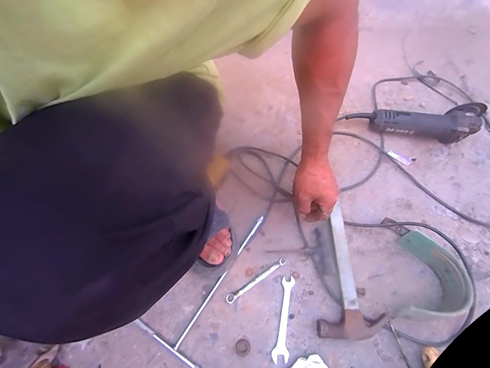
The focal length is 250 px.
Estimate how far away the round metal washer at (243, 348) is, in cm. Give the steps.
Edges: (242, 338), (242, 357)
Real size across the view: about 3.3 cm
Size in pixels = 357 - 338 = 19 px
Distance = focal length * real size / size in pixels = 250 * 3.3 / 19 = 43.4 cm
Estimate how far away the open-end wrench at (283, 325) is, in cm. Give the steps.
Edges: (284, 276), (277, 363)
Real size across the view: about 16.0 cm
Size in pixels = sqrt((284 - 277)^2 + (363 - 276)^2) = 87 px
Distance = focal length * real size / size in pixels = 250 * 16.0 / 87 = 46.0 cm
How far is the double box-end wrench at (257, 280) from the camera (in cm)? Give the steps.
Edges: (226, 301), (283, 258)
Real size across the view: about 14.0 cm
Size in pixels = sqrt((283 - 226)^2 + (301 - 258)^2) = 71 px
Distance = focal length * real size / size in pixels = 250 * 14.0 / 71 = 49.3 cm
